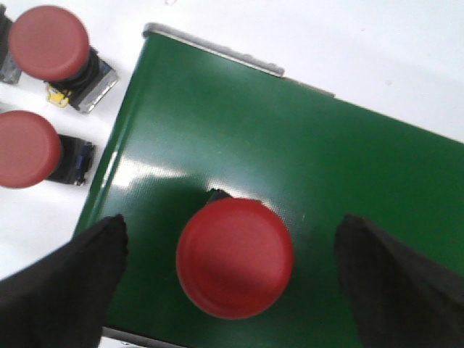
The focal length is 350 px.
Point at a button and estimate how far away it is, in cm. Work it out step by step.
Pixel: (234, 257)
Endpoints: (234, 198), (234, 318)
Apparent size = 318 − 198 = 120 px
Physical size ≈ 4.2 cm
Distance from the camera = focal length × physical size ÷ apparent size = 350 × 4.2 ÷ 120 = 12.2 cm
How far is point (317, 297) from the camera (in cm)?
19.4
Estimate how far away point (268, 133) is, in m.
0.20
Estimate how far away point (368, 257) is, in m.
0.10
